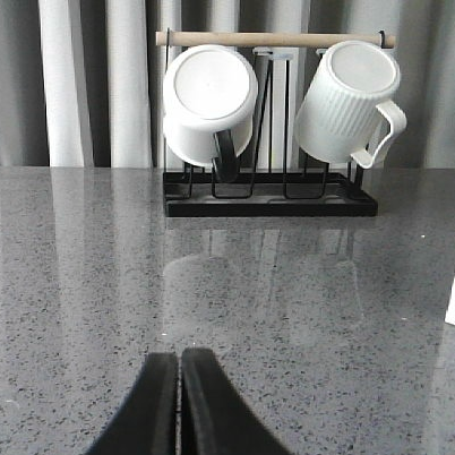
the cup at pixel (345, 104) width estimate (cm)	10.1
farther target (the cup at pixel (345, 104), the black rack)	black rack
